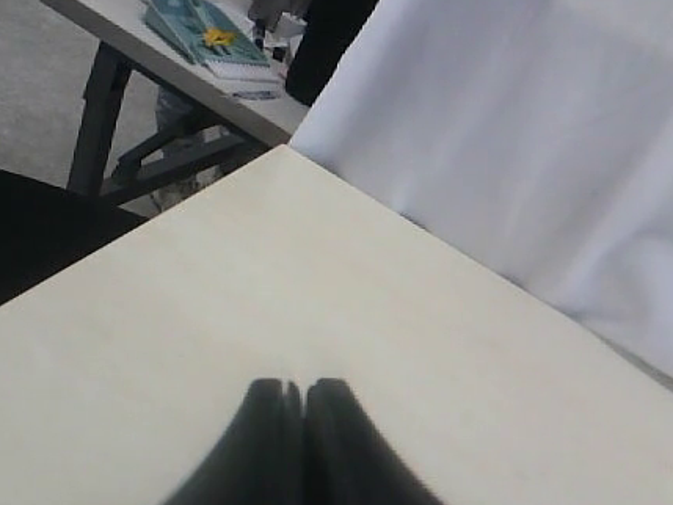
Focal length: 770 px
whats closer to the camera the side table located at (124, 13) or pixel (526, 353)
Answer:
Pixel (526, 353) is nearer the lens.
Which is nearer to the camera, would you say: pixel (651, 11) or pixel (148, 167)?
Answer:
Pixel (651, 11), by the look of it.
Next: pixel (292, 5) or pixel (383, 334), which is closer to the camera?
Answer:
Pixel (383, 334), it seems.
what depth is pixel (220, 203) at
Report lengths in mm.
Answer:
598 mm.
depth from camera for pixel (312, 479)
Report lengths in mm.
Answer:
The depth is 98 mm.
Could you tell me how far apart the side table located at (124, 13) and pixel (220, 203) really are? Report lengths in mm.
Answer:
The distance is about 421 mm.
